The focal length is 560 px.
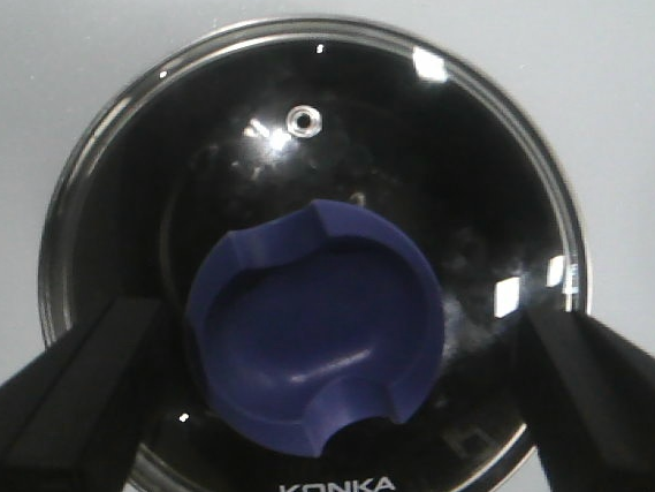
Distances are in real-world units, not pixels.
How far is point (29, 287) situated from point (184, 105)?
0.488 feet

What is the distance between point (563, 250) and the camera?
0.18 metres

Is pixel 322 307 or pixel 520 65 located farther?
pixel 520 65

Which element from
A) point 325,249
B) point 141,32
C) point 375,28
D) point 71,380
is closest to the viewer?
point 71,380

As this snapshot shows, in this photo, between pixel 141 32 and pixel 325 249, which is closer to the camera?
pixel 325 249

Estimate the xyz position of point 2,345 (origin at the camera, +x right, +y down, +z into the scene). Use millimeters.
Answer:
(-154, 47, 278)

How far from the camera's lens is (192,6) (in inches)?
10.04

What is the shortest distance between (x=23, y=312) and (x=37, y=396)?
22.0cm

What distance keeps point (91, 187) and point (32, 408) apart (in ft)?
0.37

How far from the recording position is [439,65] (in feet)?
0.57

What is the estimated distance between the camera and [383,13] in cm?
25.9

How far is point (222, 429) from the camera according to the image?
18.6 centimetres

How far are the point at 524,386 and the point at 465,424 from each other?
0.297 ft

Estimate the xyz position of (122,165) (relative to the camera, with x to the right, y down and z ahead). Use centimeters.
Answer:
(-6.5, -2.6, 18.1)

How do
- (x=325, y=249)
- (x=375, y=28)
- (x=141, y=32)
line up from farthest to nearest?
(x=141, y=32) > (x=375, y=28) > (x=325, y=249)

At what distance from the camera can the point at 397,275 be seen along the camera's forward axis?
0.14 m

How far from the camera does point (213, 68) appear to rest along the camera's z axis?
0.581 feet

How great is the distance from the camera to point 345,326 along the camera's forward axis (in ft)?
0.45

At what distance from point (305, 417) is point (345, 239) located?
43 millimetres

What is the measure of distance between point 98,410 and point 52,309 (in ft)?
0.36

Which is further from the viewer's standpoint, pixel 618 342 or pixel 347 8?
pixel 347 8

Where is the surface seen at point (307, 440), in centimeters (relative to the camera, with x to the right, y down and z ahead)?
(-0.5, 4.5, 13.5)

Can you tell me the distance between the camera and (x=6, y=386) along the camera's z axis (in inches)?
3.31
